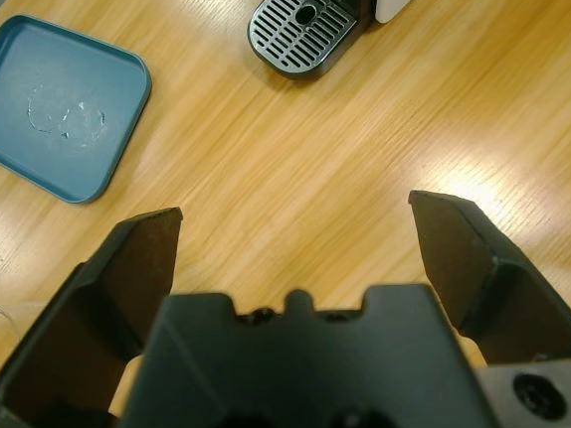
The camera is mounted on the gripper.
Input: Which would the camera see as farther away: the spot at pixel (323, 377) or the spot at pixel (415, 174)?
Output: spot at pixel (415, 174)
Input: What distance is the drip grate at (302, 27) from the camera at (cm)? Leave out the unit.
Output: 27.0
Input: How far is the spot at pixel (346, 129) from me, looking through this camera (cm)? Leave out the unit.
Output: 27.6
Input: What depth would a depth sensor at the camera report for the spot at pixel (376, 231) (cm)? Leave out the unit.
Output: 26.0
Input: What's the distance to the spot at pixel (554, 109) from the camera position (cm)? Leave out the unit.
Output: 24.1
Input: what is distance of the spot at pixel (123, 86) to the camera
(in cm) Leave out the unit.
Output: 32.8
